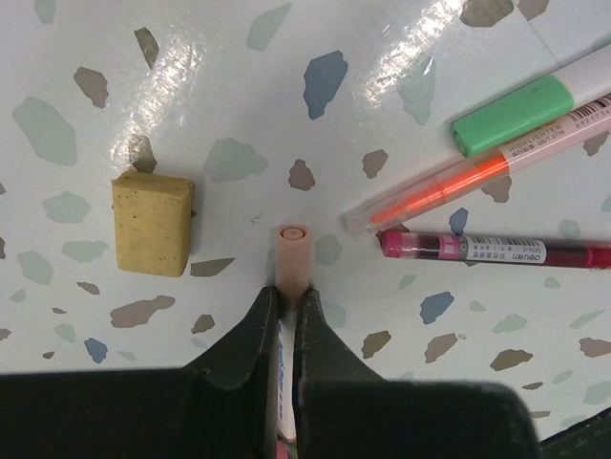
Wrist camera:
How long is the beige eraser seen at [151, 203] please in centimetres? Number only.

3.3

Teleop here, how wide is the beige eraser seen at [151, 203] so I can set the jaws in centimetres? Number only.

2.3

Please tell me the depth of the beige eraser seen at [151, 203] as seen from the camera. Answer in centimetres. Number only.

11.3

